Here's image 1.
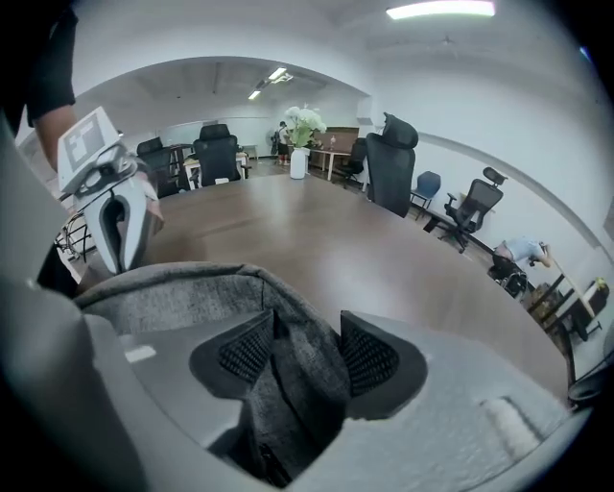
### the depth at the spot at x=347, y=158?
Depth: 3.39 m.

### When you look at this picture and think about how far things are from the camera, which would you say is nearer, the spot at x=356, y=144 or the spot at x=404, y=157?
The spot at x=404, y=157 is closest.

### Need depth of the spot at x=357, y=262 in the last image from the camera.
0.22 m, roughly.

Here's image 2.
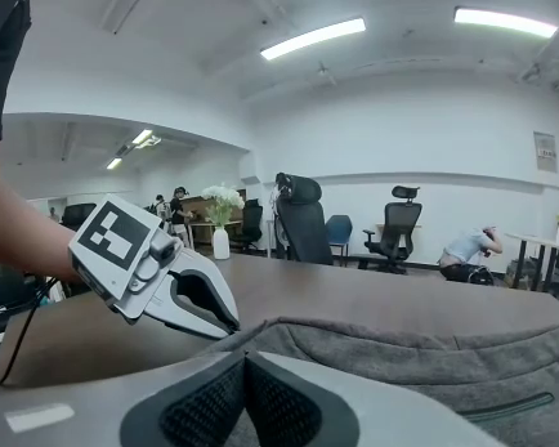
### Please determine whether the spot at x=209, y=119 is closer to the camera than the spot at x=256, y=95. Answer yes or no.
Yes.

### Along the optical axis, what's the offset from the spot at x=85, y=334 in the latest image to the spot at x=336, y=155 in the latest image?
3.02 m behind.

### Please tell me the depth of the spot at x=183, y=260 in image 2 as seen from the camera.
Somewhere near 0.20 m.

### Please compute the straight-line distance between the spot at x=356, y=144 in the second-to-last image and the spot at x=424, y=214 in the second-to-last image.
About 2.18 m.

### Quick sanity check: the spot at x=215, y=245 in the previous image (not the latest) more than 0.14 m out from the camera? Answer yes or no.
Yes.

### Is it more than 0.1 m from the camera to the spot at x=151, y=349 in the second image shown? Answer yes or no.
Yes.

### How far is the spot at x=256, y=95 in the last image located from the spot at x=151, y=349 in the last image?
Roughly 4.19 m.

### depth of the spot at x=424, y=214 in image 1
2.26 m or so.

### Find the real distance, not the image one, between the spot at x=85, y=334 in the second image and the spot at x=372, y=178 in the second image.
Just about 3.50 m.

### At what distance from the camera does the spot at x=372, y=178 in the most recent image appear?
Depth: 3.05 m.

